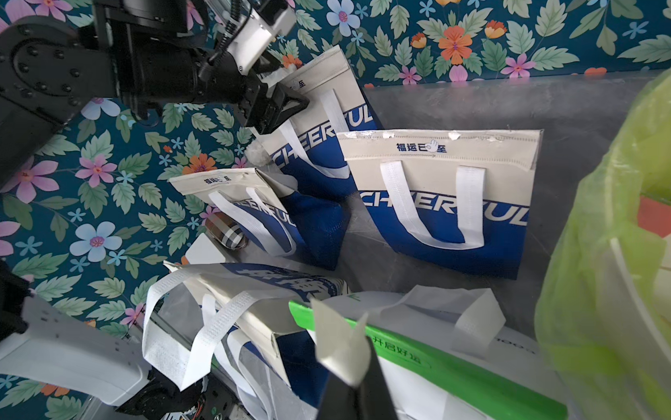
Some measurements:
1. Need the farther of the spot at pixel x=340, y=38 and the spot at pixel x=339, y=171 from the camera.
the spot at pixel x=340, y=38
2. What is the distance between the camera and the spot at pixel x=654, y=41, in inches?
around 15.5 inches
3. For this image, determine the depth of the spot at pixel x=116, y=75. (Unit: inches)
around 9.5 inches
